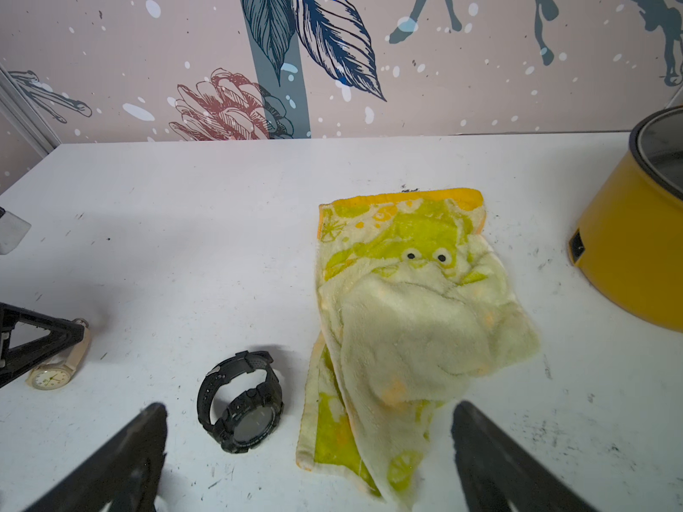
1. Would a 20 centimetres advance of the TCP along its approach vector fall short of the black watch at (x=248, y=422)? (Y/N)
N
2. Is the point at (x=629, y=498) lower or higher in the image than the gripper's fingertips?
lower
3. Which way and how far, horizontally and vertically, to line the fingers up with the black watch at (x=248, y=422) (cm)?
left: 5.1, down: 12.8
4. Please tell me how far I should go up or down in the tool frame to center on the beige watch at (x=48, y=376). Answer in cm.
down: 15.1
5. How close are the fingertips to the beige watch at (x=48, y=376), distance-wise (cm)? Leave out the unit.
34.5
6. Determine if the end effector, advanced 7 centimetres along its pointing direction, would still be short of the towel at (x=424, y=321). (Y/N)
Y
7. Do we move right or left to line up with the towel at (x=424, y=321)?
right
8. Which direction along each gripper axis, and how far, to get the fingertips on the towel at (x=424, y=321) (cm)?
right: 11.2, down: 9.6, forward: 16.6
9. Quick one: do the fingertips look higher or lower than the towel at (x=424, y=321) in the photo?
lower
